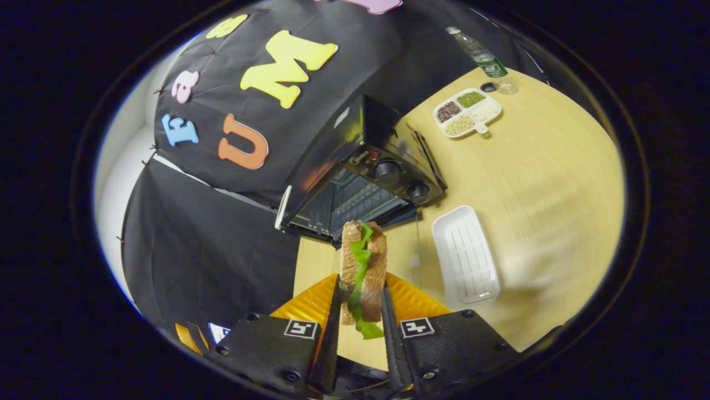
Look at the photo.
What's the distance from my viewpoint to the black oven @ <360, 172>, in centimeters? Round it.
around 24 cm
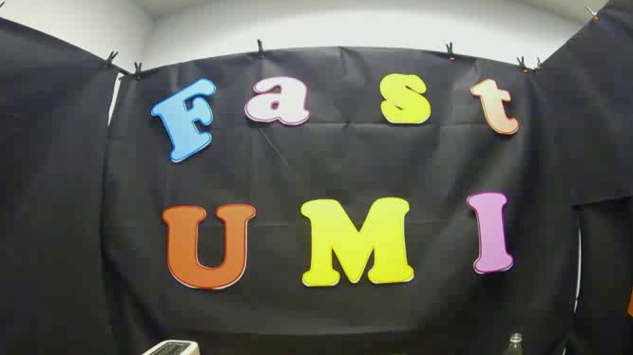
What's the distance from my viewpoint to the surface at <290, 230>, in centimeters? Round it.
around 85 cm
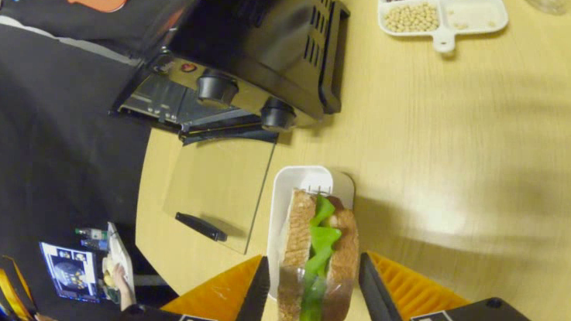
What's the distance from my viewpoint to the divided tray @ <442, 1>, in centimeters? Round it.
around 18 cm
